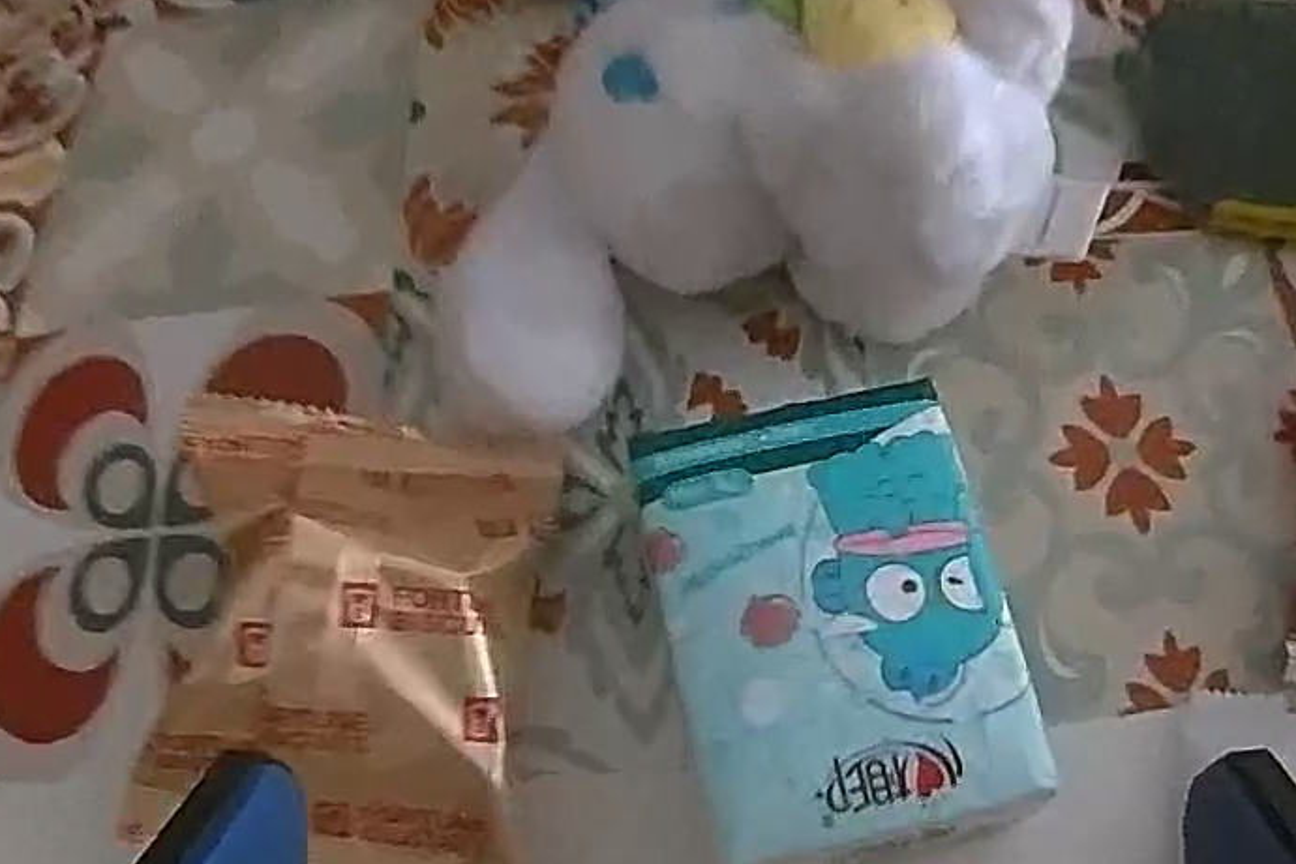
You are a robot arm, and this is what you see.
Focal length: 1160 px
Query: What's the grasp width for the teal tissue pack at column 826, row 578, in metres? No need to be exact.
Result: Around 0.05 metres.
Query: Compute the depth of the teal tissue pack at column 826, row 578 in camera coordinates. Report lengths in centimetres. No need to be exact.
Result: Around 17 centimetres.
